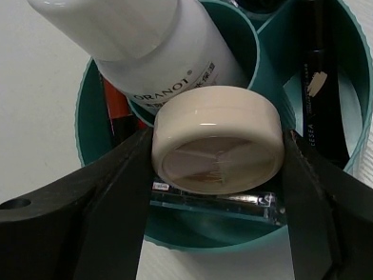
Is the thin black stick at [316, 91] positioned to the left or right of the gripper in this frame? right
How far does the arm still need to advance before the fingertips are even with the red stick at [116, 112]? 3.5 cm
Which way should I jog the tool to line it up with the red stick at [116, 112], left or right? left
